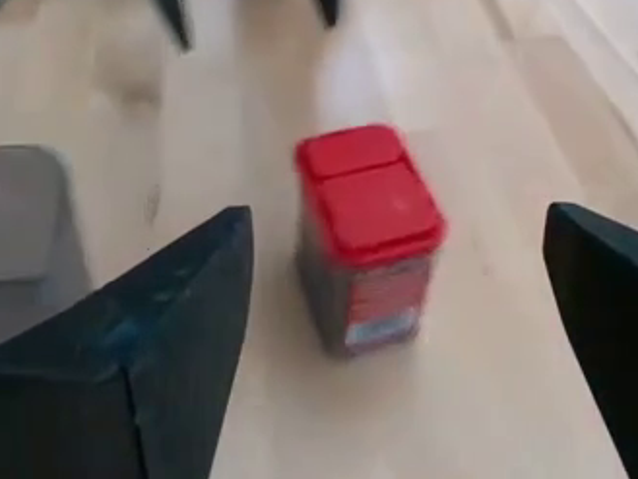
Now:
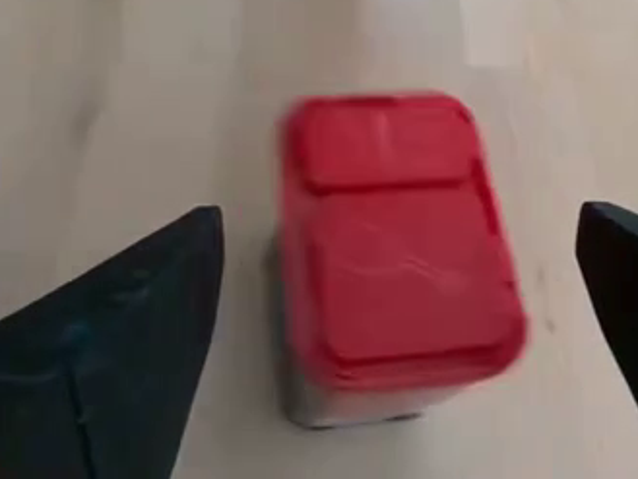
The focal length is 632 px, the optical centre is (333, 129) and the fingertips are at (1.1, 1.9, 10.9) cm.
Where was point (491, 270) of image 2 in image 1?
[421, 199]
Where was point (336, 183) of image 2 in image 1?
[330, 173]
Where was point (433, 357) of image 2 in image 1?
[401, 241]
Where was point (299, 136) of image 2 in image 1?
[305, 156]
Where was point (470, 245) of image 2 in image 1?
[408, 189]
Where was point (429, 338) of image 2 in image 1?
[396, 232]
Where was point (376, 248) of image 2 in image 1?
[358, 199]
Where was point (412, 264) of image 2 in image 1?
[379, 203]
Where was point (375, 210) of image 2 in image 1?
[354, 182]
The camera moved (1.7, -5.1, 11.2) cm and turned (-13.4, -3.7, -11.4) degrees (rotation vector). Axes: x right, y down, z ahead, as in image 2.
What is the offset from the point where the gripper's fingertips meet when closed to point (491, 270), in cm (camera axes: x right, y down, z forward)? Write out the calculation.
Match in image 1: (421, 199)
Lens distortion: small
Corrected for the turn = (421, 199) rotated by (13.4, 3.7, 11.4) degrees = (462, 72)
Shift in y = 72 - 270 = -198 px
Pixels from centre = 72 - 129 = -57 px
Depth = (focal length * move down - pixels from centre * move ahead) / shift = (632 * (-5.1) - (-57) * 11.2) / (-198) = (-3223.2 - (-638.4)) / (-198) = -2584.8 / (-198) = 13.1 cm
Right of the camera = (x - centre x) * depth / focal length = (491 - 333) * 13.1 / 632 = 3.3 cm
Down from the camera = (y - centre y) * depth / focal length = (270 - 129) * 13.1 / 632 = 2.9 cm
Offset = (right, down, depth) - fingertips = (3.3, 2.9, 13.1) - (1.1, 1.9, 10.9) = (2.2, 1.0, 2.2) cm
Would the fingertips close on that exact spot? no
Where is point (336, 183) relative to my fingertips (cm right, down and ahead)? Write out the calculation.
Match in image 1: (330, 173)
Lens distortion: small
Corrected for the turn = (330, 173) rotated by (13.4, 3.7, 11.4) degrees = (377, 28)
Shift in y = 28 - 183 = -155 px
Pixels from centre = 28 - 129 = -101 px
Depth = (focal length * move down - pixels from centre * move ahead) / shift = (632 * (-5.1) - (-101) * 11.2) / (-155) = (-3223.2 - (-1131.2)) / (-155) = -2092 / (-155) = 13.5 cm
Right of the camera = (x - centre x) * depth / focal length = (336 - 333) * 13.5 / 632 = 0.1 cm
Down from the camera = (y - centre y) * depth / focal length = (183 - 129) * 13.5 / 632 = 1.2 cm
Offset = (right, down, depth) - fingertips = (0.1, 1.2, 13.5) - (1.1, 1.9, 10.9) = (-1.0, -0.7, 2.6) cm
Would the fingertips close on that exact spot? no
